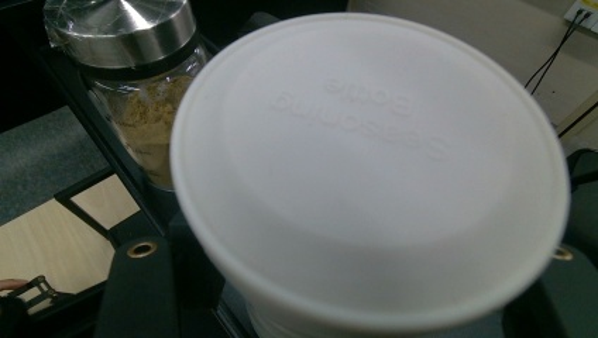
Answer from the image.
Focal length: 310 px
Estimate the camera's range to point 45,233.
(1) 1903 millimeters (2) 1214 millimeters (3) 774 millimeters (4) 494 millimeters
4
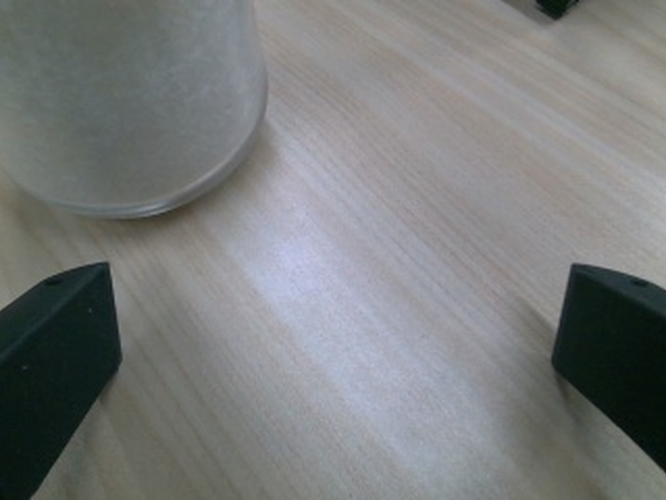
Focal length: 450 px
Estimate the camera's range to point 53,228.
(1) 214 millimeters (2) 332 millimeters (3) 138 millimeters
3
